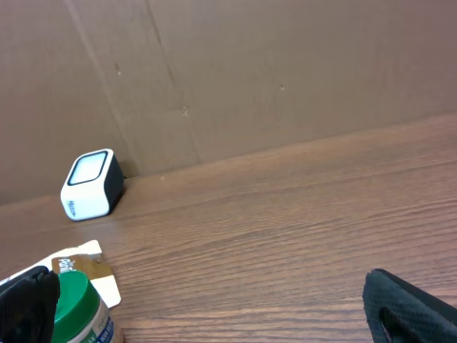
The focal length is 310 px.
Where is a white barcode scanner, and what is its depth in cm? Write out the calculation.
Pixel: (91, 190)
Endpoints: (61, 193), (123, 177)
Apparent size = sqrt((123 - 61)^2 + (193 - 177)^2) = 64 px
Real size: about 11.7 cm
Depth = focal length * real size / apparent size = 310 * 11.7 / 64 = 56.7 cm
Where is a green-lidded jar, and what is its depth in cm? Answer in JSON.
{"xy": [83, 320], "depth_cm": 25.4}
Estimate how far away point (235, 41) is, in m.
0.544
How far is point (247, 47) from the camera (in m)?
0.545
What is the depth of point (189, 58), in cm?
56.9
